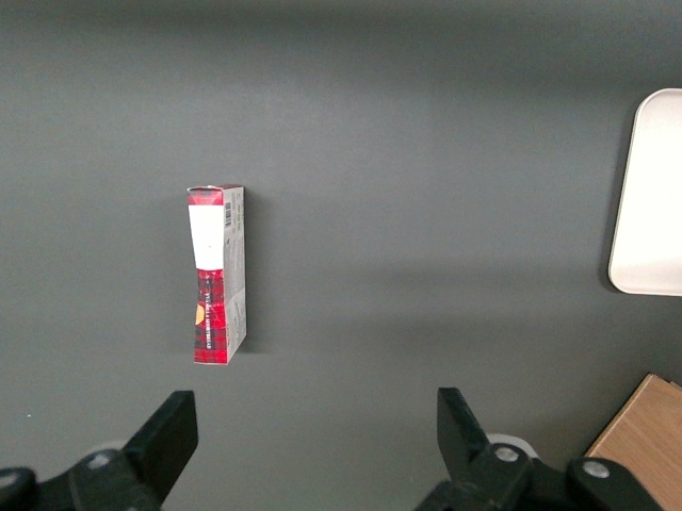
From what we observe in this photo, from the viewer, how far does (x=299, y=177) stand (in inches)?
20.18

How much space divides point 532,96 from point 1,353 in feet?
2.31

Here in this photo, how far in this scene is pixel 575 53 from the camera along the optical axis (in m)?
0.49

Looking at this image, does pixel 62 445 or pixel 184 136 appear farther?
pixel 62 445

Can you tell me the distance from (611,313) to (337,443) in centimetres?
41.6

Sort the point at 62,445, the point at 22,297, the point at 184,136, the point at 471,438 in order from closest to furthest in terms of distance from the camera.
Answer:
the point at 471,438, the point at 184,136, the point at 22,297, the point at 62,445

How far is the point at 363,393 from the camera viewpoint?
572mm

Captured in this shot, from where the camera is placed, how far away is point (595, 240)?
0.53m

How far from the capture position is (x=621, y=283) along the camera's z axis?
1.769 feet

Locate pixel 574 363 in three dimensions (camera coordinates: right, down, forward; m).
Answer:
(0.318, 0.141, 0.566)

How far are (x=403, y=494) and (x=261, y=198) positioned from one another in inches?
18.84

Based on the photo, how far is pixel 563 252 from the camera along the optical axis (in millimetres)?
535

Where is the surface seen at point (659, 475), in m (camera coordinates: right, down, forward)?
(0.381, 0.259, 0.499)

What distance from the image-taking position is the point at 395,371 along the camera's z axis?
567 millimetres

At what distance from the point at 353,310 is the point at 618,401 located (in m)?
0.40

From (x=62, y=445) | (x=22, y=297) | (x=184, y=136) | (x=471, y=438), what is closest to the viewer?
(x=471, y=438)

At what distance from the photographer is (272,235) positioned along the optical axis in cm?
52.8

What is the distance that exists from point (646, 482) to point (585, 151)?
16.97 inches

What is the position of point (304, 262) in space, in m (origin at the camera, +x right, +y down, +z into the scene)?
(-0.051, 0.002, 0.536)

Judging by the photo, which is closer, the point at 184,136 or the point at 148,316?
the point at 184,136

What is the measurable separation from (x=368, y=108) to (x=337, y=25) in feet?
0.33

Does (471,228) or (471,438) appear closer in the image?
(471,438)

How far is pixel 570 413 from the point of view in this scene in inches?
22.91
